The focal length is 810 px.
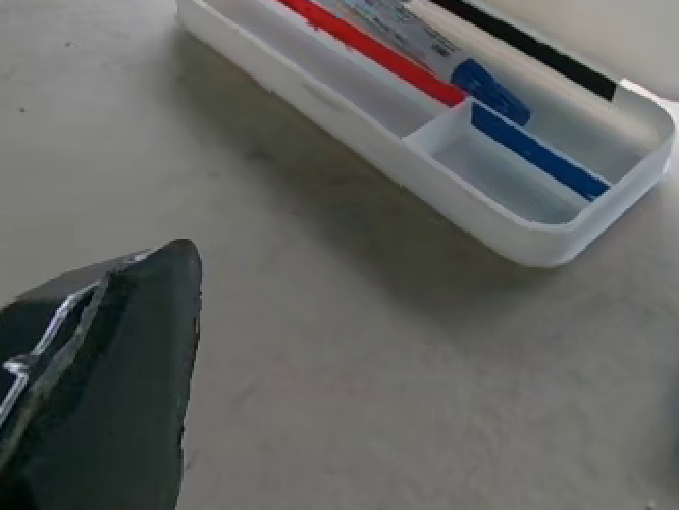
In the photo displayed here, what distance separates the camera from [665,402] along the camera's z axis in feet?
0.71

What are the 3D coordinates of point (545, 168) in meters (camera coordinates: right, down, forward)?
(0.070, -0.029, 0.266)

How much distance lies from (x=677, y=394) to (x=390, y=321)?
0.08m

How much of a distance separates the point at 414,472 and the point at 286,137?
129 mm

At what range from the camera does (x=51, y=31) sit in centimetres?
31.9

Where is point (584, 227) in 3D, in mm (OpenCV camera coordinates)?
(74, -8, 239)

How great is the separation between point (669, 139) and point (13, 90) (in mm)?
233

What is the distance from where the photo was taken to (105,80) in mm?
300

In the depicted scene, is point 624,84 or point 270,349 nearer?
point 270,349

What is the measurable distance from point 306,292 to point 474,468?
0.07 meters

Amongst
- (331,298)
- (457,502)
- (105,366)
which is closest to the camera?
(105,366)

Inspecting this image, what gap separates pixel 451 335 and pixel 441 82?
104 mm

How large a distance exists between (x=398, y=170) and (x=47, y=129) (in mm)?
122

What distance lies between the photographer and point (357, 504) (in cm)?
19.6

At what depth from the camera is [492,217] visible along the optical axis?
0.801 ft

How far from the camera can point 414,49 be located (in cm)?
30.3

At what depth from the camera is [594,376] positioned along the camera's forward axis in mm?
220

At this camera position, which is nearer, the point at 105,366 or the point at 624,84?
the point at 105,366

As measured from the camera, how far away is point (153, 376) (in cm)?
8.5

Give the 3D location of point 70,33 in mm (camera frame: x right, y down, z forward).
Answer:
(-106, -88, 318)

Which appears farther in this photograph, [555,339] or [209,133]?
[209,133]

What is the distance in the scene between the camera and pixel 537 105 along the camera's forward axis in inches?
11.53

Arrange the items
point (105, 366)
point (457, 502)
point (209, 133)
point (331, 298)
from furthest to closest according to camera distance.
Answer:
point (209, 133) → point (331, 298) → point (457, 502) → point (105, 366)
